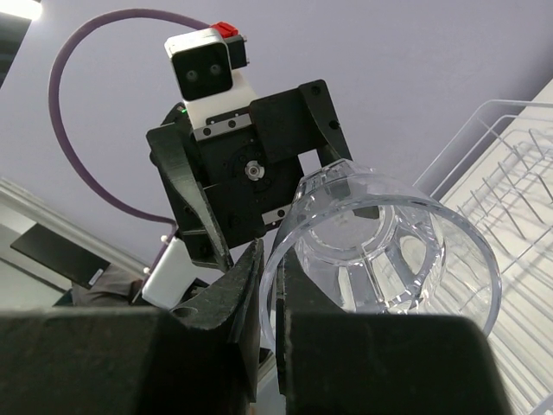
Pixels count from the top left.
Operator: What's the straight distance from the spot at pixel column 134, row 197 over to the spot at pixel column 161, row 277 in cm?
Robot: 33.6
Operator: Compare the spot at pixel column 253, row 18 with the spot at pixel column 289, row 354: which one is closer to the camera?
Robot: spot at pixel column 289, row 354
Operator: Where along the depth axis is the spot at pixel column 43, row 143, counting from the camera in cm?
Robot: 69.2
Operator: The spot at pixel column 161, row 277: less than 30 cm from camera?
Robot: no
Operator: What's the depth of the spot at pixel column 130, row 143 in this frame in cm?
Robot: 69.7
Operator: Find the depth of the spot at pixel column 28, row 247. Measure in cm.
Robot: 79.4
